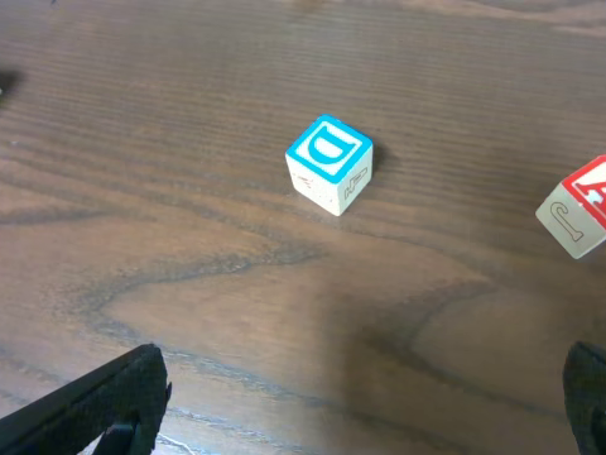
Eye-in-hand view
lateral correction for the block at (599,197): right
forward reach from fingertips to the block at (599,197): 4 in
